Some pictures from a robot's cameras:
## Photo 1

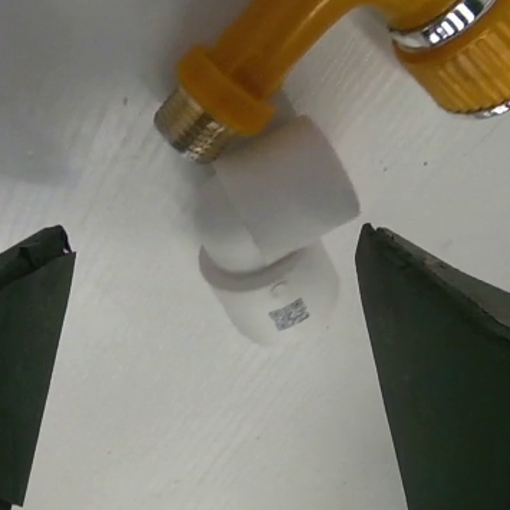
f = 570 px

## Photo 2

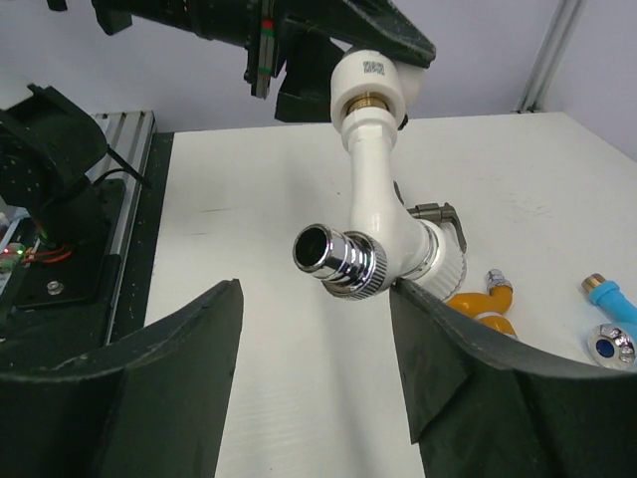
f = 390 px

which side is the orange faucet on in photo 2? right
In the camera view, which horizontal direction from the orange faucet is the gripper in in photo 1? left
